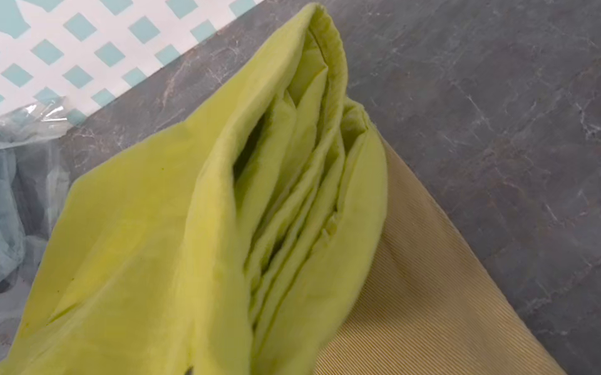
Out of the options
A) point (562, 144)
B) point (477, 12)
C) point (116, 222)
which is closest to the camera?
point (116, 222)

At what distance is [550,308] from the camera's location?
10.29 inches

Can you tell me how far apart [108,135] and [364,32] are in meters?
0.333

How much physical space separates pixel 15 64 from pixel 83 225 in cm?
35.2

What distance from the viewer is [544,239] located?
0.275 m

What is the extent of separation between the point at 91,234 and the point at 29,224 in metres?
0.264

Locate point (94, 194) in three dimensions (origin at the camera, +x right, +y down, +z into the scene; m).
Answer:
(-0.151, 0.005, 0.288)

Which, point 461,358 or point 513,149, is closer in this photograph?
point 461,358

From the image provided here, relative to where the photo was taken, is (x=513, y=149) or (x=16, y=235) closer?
(x=513, y=149)

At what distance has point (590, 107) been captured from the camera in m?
0.294

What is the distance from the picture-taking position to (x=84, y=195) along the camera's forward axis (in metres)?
0.292

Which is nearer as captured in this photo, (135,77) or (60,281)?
(60,281)

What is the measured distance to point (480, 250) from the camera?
0.287 metres

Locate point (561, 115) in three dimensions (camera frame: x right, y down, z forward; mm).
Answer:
(165, -45, 299)

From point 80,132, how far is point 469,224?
1.608 ft

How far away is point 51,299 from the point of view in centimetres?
26.9

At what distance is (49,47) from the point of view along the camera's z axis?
0.489 meters

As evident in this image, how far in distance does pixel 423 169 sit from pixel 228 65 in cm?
24.9

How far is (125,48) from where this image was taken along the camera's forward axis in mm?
519

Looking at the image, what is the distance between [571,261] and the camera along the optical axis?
0.874ft

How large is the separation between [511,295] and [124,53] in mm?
491

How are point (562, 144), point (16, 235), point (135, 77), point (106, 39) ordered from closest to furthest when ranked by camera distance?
point (562, 144)
point (16, 235)
point (106, 39)
point (135, 77)

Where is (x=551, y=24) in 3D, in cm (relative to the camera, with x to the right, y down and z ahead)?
(17.6, -11.0, 32.7)
